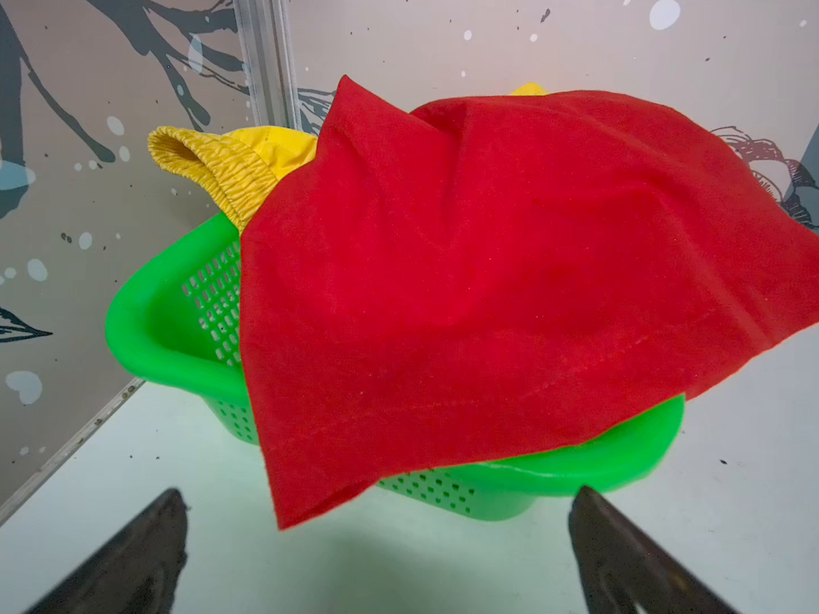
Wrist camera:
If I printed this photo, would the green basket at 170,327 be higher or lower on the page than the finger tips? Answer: higher
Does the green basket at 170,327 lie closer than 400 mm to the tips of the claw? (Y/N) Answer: Y
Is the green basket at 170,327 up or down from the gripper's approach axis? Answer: down
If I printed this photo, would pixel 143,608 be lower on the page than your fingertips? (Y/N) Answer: Y
